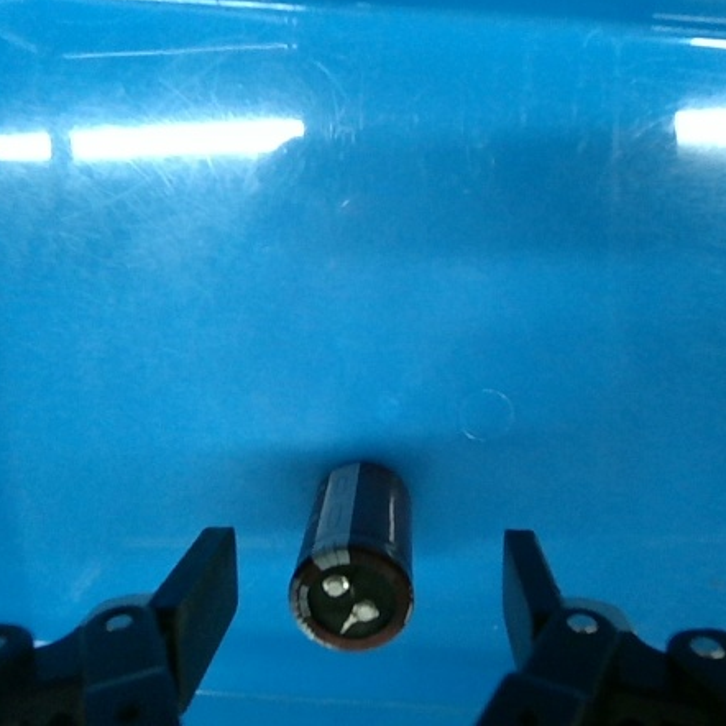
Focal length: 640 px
- For a straight-on approach to the capacitor, what lateral and vertical repositioning does the gripper need first?
- Left: 0.002 meters, up: 0.011 meters.
